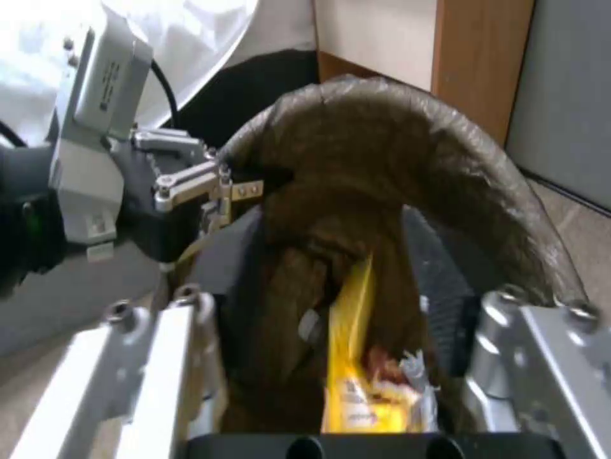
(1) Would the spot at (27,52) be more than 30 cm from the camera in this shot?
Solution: yep
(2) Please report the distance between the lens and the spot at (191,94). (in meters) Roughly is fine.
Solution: Approximately 0.59 m.
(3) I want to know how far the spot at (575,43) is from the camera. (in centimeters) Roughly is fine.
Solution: It's roughly 64 cm from the lens.
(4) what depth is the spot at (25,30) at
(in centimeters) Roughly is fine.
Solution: 50 cm or so.
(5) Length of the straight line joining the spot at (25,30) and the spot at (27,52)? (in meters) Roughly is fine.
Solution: My estimate is 0.03 m.
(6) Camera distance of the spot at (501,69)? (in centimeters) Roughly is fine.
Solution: Somewhere near 71 cm.
